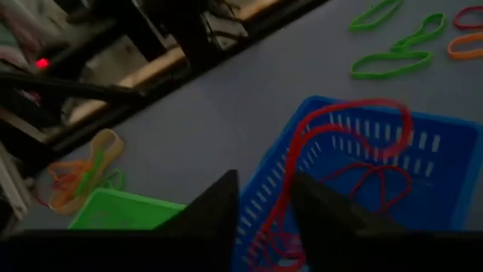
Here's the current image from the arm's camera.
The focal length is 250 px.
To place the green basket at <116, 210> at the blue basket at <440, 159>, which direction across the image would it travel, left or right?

right

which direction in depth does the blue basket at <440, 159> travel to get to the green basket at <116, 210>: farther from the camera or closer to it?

farther

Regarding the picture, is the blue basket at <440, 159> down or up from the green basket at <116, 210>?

up

